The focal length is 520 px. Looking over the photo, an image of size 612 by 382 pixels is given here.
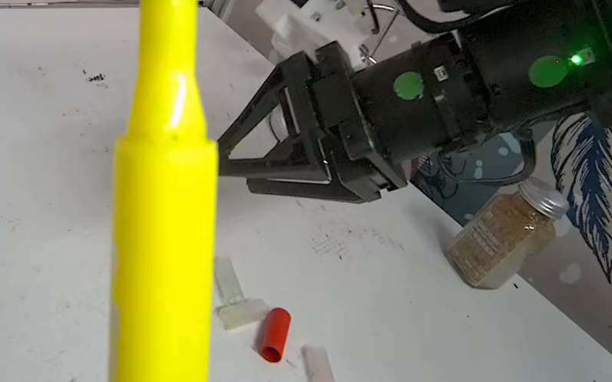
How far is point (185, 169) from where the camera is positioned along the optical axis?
0.211 ft

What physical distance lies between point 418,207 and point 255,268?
30.2 cm

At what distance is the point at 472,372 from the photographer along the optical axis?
1.753ft

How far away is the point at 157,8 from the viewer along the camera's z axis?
63 millimetres

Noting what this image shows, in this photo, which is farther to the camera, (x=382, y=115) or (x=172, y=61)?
(x=382, y=115)

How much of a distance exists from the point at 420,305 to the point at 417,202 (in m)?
0.182

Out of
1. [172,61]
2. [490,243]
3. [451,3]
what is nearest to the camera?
[172,61]

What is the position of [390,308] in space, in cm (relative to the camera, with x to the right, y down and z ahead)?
(6.8, 9.7, 53.2)

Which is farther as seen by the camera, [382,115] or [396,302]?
[396,302]

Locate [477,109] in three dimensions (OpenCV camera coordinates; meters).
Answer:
(0.083, -0.042, 0.302)

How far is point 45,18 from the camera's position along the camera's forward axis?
0.558 metres

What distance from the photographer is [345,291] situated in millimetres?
512

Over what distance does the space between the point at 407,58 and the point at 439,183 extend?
51.0 cm

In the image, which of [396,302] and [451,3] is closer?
[451,3]

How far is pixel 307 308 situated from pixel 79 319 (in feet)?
0.658

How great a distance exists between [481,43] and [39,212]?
310 mm

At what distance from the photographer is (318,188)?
1.203ft

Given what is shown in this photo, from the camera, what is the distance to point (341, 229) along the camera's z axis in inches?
22.92

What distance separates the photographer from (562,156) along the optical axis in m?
0.724

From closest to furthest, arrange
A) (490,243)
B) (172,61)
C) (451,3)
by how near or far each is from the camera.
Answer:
(172,61), (451,3), (490,243)

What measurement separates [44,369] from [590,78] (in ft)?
1.060

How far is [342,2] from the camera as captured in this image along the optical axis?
1.160ft

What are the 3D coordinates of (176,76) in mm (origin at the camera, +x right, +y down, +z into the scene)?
(-16, -14, 64)
